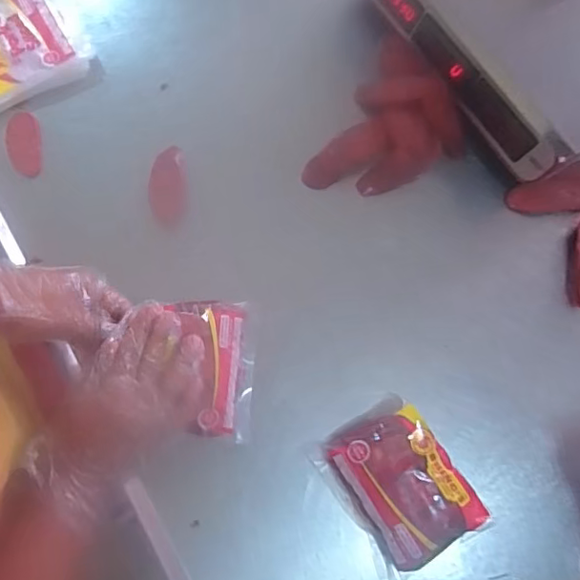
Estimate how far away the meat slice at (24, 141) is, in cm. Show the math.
Edges: (22, 111), (25, 177)
Actual size ≈ 8.1 cm
Size in the image = sqrt((25 - 22)^2 + (177 - 111)^2) = 66 px
Focal length ≈ 540 px
Distance from the camera = focal length * actual size / size in the image = 540 * 8.1 / 66 = 66.3 cm
